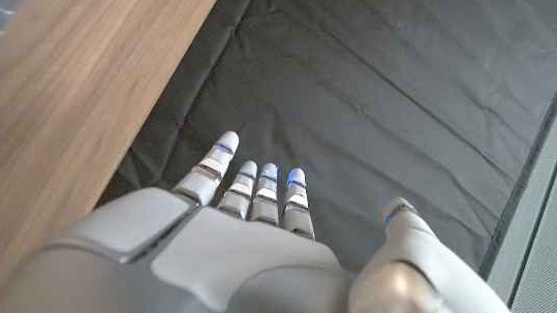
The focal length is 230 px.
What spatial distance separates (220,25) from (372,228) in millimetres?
471

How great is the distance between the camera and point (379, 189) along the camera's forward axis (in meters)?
0.475

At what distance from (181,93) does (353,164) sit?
348 millimetres

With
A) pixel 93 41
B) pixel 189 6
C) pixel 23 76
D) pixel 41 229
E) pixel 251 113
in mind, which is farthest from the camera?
pixel 251 113

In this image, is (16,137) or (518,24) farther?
(518,24)

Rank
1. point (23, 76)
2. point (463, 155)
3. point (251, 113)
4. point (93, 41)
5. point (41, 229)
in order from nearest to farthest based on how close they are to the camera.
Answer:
point (23, 76)
point (93, 41)
point (41, 229)
point (251, 113)
point (463, 155)

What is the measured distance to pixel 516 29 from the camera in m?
0.568

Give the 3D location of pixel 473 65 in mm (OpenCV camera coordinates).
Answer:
(468, -200, 536)

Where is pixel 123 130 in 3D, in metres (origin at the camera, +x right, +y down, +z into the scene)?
(-0.222, -0.034, 0.339)

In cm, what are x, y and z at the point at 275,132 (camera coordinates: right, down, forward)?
(-0.5, -4.1, 43.5)

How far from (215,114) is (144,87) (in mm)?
114

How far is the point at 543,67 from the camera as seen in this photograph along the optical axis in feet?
1.900

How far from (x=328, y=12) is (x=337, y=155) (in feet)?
0.877

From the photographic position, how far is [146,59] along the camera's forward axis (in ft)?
0.999

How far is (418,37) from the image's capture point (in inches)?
20.03

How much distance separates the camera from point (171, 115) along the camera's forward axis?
0.403 metres

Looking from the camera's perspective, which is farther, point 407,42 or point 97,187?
point 407,42

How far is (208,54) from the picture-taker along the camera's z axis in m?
0.418

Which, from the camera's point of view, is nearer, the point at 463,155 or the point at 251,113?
the point at 251,113

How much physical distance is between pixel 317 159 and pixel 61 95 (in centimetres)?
36.3

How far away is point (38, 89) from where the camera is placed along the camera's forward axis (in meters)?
0.186

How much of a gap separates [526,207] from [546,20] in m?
0.460

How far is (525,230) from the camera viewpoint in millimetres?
542
